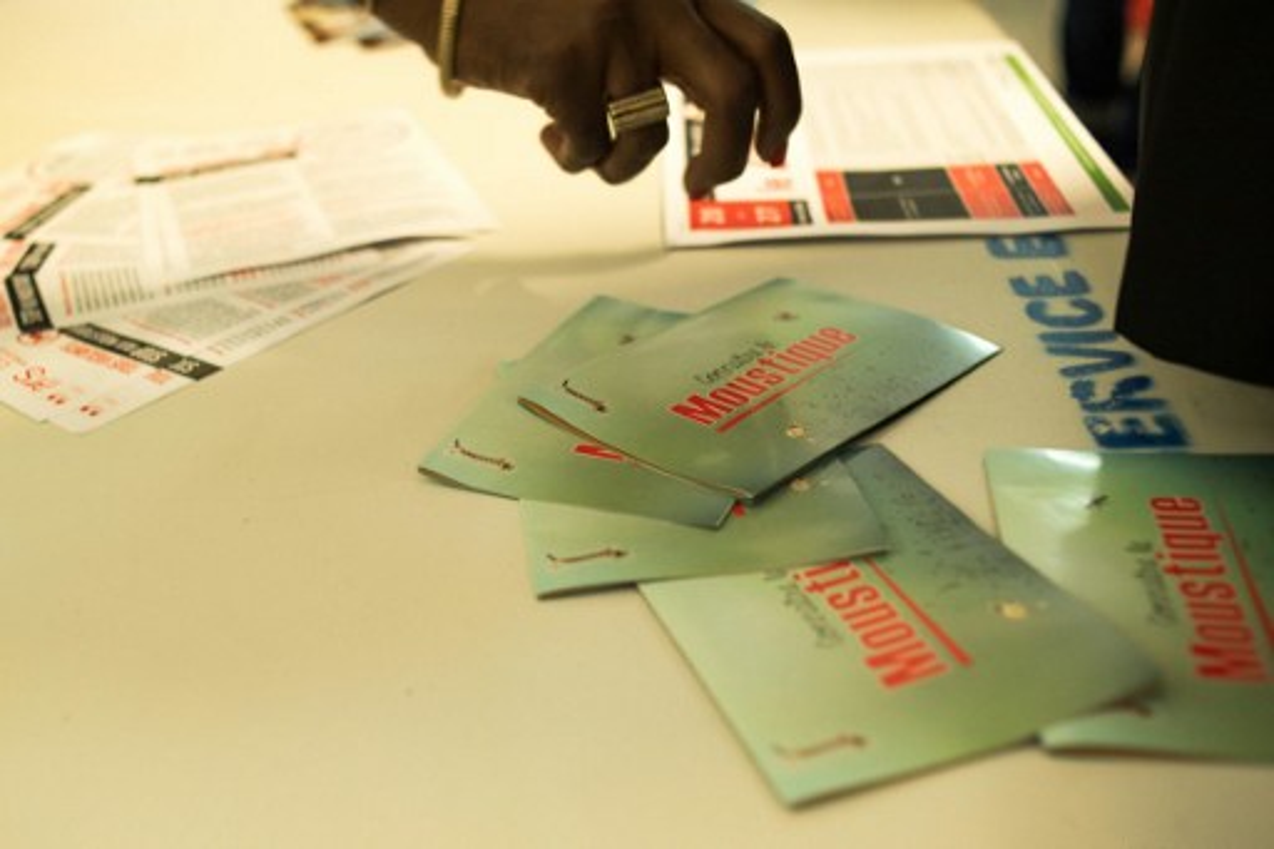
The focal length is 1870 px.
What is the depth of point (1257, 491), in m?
0.628
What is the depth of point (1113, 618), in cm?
57.6
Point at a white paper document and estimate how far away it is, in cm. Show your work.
Pixel: (909, 153)
Edge pixels: (665, 173), (1093, 143)
Span in the image = √((1093 − 665)² + (173 − 143)²) = 429 px
True span ≈ 20.7 cm
Depth = focal length × true span / span in the image = 1870 × 20.7 / 429 = 90.2 cm
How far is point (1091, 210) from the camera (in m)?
0.836
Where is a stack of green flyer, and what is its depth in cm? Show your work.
Pixel: (760, 444)
Edge pixels: (421, 469), (994, 349)
Span in the image = √((994 − 421)² + (469 − 349)²) = 585 px
True span ≈ 21.1 cm
Depth = focal length × true span / span in the image = 1870 × 21.1 / 585 = 67.4 cm
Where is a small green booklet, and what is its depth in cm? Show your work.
Pixel: (892, 648)
Edge pixels: (688, 653), (1125, 638)
Span in the image = √((1125 − 688)² + (653 − 638)²) = 437 px
True span ≈ 13.4 cm
Depth = focal length × true span / span in the image = 1870 × 13.4 / 437 = 57.3 cm
